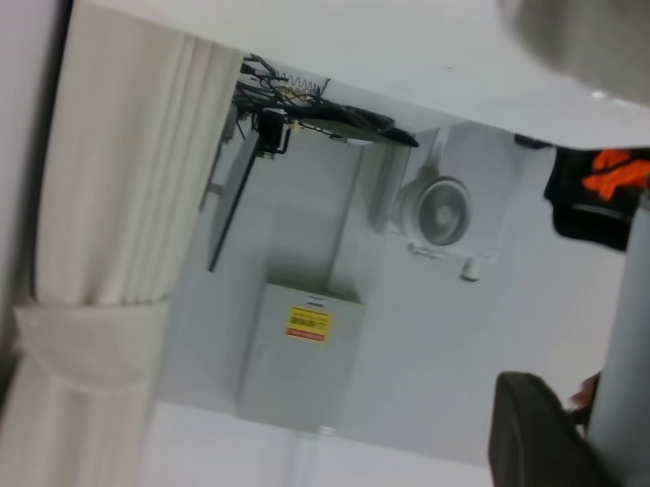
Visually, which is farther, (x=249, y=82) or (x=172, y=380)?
(x=172, y=380)

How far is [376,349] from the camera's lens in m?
3.489

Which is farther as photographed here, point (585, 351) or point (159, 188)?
point (585, 351)

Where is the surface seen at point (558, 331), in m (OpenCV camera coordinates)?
(1.324, 0.460, 3.460)

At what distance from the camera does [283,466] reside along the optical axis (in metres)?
3.600

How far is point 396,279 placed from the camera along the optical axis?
343.3 centimetres

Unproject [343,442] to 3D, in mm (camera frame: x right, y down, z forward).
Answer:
(138, 1122, 3575)

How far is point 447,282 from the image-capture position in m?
3.429

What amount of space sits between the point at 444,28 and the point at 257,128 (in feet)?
6.110

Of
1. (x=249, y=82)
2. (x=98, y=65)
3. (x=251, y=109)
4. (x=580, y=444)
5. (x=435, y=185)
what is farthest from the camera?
(x=435, y=185)

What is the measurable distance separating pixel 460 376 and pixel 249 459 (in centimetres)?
130.4

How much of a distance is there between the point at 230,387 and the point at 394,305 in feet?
3.434

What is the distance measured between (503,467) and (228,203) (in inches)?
65.65

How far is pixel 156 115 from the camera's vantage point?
0.702 meters

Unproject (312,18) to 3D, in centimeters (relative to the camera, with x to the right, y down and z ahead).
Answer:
(-0.6, -18.6, 50.3)

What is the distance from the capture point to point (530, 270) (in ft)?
11.194

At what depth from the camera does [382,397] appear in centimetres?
353.0

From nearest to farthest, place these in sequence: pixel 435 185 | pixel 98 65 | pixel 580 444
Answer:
1. pixel 580 444
2. pixel 98 65
3. pixel 435 185

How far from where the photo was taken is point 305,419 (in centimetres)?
354.3

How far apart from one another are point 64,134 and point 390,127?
42.44 inches

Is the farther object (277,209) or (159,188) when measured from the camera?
(277,209)

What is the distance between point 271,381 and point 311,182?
1.154m

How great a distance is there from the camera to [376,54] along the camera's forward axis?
55.7cm
